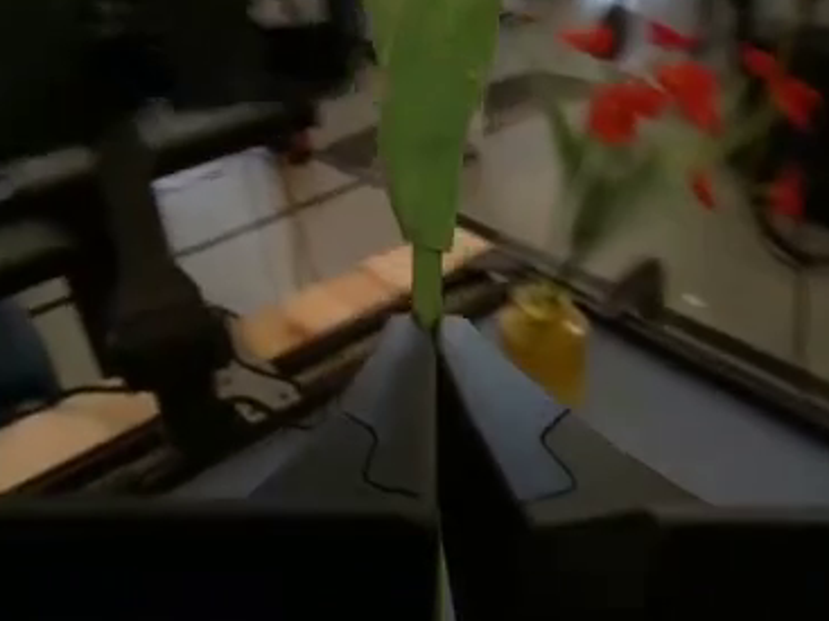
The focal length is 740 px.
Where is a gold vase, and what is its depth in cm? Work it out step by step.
Position in the image: (543, 321)
Edge pixels: (508, 299), (587, 367)
Apparent size = sqrt((587 - 508)^2 + (367 - 299)^2) = 104 px
Actual size: about 8.5 cm
Distance = focal length * actual size / apparent size = 740 * 8.5 / 104 = 60.5 cm
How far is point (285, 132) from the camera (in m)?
1.057
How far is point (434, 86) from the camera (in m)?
0.107
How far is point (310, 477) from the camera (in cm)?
6.1
